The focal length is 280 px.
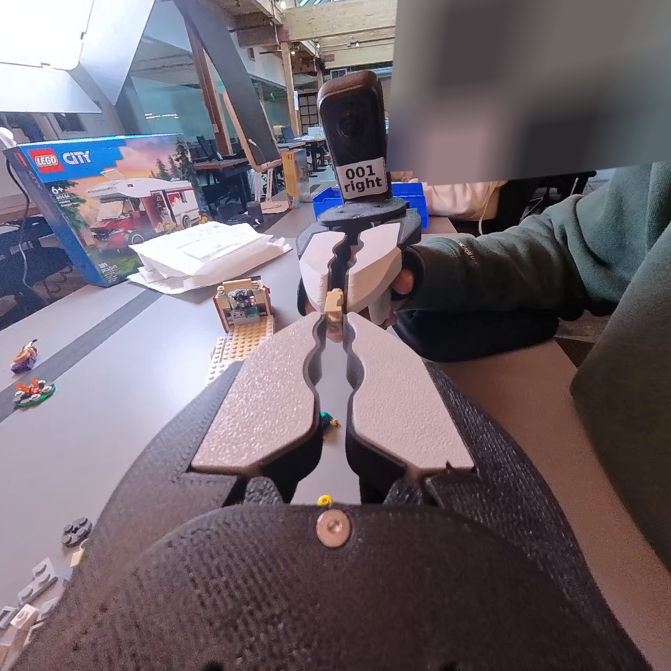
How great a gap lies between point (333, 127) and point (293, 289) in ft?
0.926

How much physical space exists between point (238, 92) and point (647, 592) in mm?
1328

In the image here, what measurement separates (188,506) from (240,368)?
42mm

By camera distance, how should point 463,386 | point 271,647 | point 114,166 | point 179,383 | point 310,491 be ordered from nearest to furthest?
point 271,647
point 310,491
point 463,386
point 179,383
point 114,166

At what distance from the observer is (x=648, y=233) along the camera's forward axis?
0.205 m

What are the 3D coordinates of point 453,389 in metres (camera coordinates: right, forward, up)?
(0.035, 0.084, -0.016)

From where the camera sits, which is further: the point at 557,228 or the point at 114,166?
the point at 114,166

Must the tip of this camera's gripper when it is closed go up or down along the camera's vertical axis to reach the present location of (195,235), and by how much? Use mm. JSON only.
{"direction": "up", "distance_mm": 195}

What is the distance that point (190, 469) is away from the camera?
0.063 m

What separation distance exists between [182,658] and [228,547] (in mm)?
12

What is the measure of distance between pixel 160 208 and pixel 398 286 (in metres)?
0.568

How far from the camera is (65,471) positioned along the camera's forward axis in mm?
228

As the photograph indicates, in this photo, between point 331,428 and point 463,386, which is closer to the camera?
point 331,428

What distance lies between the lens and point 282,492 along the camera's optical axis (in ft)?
0.238

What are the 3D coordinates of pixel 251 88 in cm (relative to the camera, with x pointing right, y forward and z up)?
(-31.1, 104.1, 91.2)

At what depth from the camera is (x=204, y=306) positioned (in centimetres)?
44.1

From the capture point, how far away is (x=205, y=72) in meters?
4.172

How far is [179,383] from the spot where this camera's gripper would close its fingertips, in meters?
0.238

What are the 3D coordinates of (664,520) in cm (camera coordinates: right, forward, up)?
(18.4, 15.8, -10.4)

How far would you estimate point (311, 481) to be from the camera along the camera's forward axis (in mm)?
208

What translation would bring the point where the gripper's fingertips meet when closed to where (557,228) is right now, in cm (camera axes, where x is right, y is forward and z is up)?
(22.9, 14.5, 10.1)

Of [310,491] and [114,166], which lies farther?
[114,166]

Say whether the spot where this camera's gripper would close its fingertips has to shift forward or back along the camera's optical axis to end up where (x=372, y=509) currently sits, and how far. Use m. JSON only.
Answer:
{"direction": "back", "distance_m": 0.092}

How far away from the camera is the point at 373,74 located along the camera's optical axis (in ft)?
0.603

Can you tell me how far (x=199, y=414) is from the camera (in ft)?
0.249

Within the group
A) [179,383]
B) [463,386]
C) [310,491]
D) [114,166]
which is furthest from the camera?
[114,166]

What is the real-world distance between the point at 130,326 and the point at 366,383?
443 millimetres
